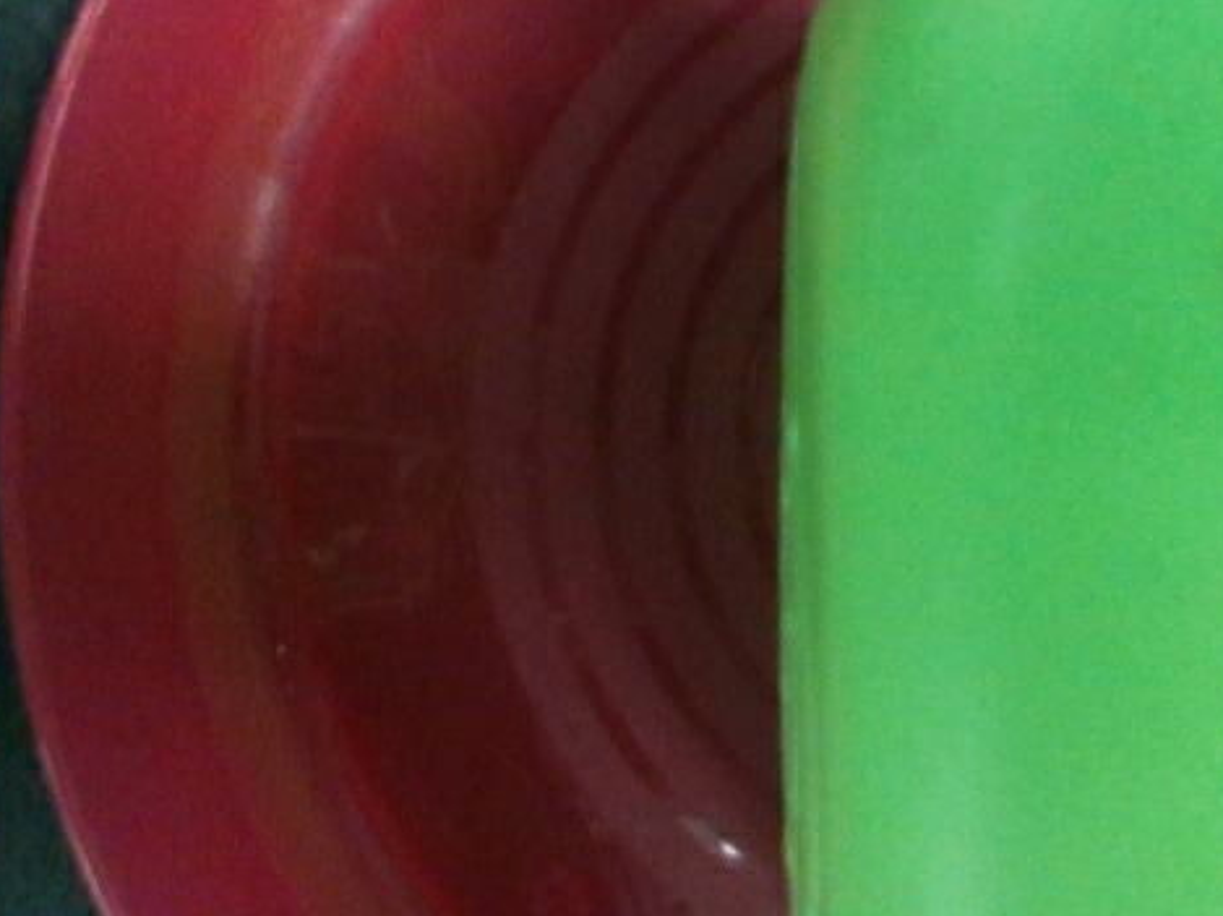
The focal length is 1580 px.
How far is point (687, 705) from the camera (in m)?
0.152
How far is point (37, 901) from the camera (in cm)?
15.4
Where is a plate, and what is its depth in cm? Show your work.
Pixel: (387, 400)
Endpoints: (12, 279), (777, 430)
Size in the image = √((777 - 12)² + (430 - 279)²) = 780 px
Actual size ≈ 6.8 cm
Depth = focal length · actual size / size in the image = 1580 · 6.8 / 780 = 13.8 cm
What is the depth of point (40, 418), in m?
0.137
